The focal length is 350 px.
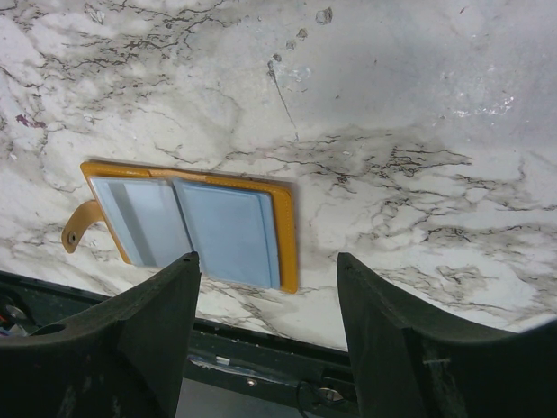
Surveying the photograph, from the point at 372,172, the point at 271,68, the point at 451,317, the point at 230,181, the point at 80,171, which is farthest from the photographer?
the point at 80,171

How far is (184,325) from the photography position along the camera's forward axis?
12.2 cm

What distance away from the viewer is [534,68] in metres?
0.15

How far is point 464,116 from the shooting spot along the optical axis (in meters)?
0.17

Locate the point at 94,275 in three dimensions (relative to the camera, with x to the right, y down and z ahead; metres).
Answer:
(-0.193, 0.069, 0.368)

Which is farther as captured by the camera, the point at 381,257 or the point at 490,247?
the point at 381,257

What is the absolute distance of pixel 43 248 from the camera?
1.190ft

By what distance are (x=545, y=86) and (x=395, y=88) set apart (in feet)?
0.20

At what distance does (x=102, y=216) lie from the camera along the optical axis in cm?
29.2

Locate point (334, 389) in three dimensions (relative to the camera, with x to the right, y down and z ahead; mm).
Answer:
(59, 190, 366)

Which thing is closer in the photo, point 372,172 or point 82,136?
point 372,172

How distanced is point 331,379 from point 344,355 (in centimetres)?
4.3

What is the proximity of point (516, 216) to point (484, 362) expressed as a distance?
0.586 ft

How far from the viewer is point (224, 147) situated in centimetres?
21.7

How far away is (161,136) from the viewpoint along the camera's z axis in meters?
0.23

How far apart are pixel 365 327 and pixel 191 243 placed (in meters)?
0.20

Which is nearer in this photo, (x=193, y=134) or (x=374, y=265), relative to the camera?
(x=193, y=134)

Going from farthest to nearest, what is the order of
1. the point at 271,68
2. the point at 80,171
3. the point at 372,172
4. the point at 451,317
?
the point at 80,171
the point at 372,172
the point at 271,68
the point at 451,317

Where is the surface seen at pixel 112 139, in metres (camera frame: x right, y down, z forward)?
(-0.113, -0.047, 0.239)

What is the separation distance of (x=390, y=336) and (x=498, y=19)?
0.14 m

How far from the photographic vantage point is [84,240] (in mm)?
329

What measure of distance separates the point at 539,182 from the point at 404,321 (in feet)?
0.49

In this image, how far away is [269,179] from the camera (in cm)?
22.3
